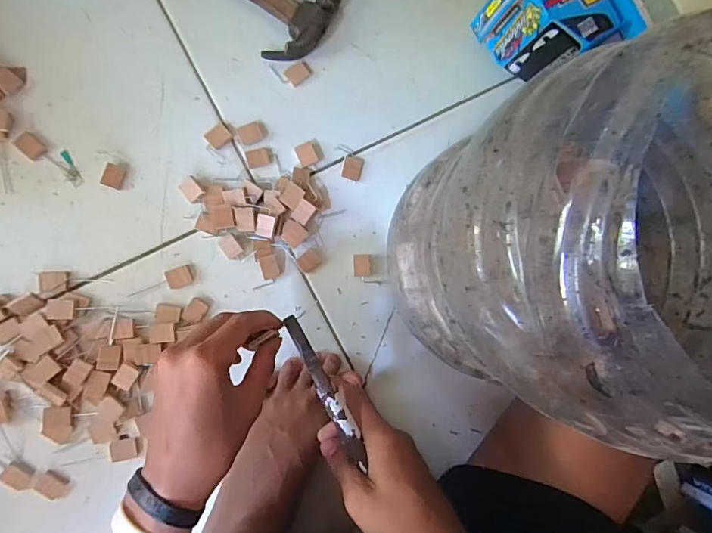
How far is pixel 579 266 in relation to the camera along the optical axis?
18.4cm

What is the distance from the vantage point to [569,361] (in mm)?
202

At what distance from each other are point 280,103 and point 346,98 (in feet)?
0.250

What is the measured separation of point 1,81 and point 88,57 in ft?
0.271

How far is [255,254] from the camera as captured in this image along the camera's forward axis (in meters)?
0.469

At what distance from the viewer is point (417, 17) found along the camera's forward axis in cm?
52.2

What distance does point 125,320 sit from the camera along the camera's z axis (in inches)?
17.55

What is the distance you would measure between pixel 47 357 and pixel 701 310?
1.905 feet

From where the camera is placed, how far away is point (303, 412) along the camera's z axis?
44.4 centimetres

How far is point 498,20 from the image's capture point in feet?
1.528

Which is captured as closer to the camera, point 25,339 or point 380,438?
point 380,438

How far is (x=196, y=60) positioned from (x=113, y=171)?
5.85 inches

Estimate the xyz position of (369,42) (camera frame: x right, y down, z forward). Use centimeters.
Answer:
(1.6, -26.1, 50.9)

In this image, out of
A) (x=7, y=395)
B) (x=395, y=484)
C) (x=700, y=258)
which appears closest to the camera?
(x=395, y=484)

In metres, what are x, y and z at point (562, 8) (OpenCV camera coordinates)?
(0.198, -0.248, 0.416)

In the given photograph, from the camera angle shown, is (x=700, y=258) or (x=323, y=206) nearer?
(x=700, y=258)

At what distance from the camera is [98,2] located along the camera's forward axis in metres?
0.462

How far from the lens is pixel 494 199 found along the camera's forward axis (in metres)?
0.225

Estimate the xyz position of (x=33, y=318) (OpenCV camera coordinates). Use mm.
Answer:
(-314, 51, 432)

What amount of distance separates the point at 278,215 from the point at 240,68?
16.9 cm

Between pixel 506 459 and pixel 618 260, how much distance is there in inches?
13.00

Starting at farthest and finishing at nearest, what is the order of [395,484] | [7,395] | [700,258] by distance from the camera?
[7,395]
[700,258]
[395,484]
